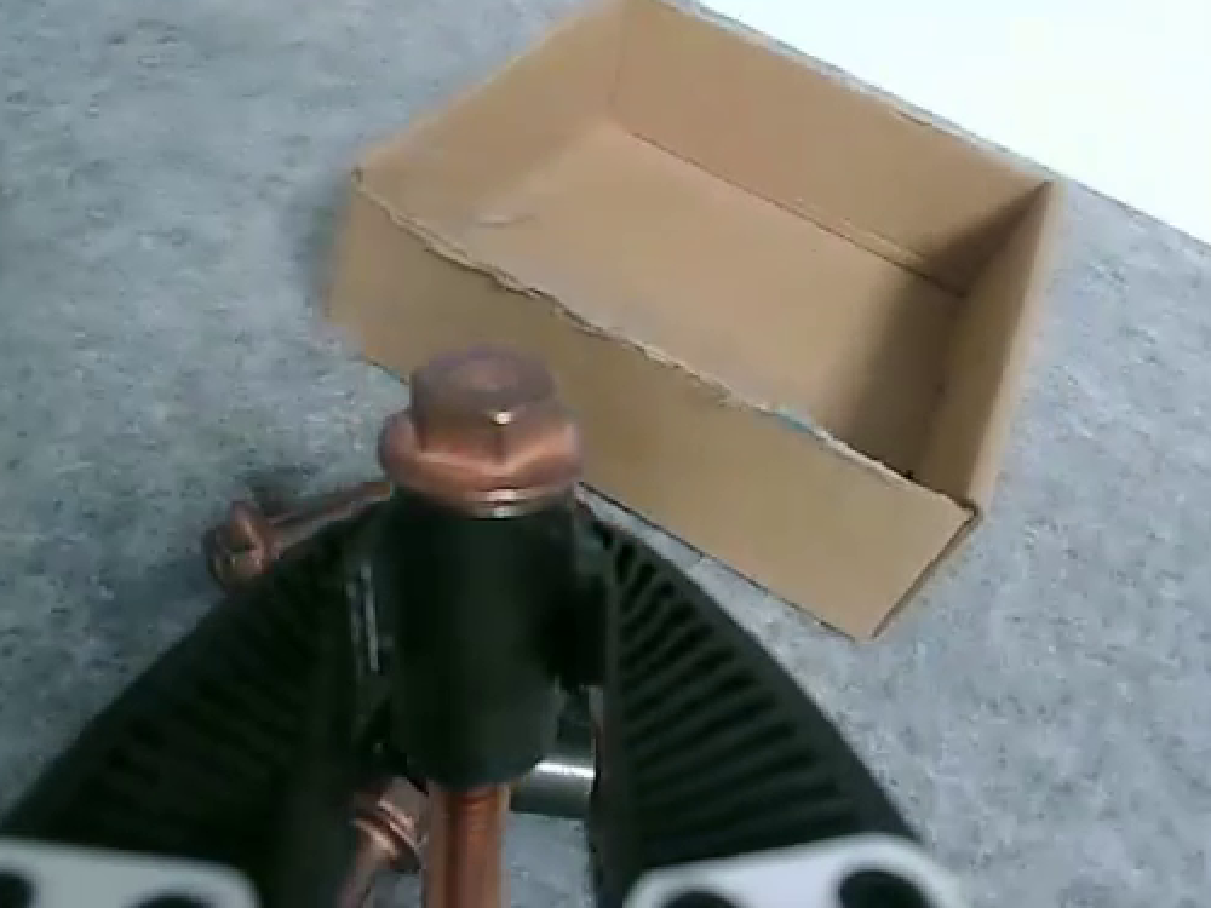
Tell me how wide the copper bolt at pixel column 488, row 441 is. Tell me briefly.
Close to 0.020 metres.
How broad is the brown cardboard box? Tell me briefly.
roughly 0.148 metres
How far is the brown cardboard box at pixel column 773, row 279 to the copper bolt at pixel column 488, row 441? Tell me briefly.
Roughly 0.241 metres in a straight line.
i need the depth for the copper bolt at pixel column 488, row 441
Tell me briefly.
Close to 0.107 metres.
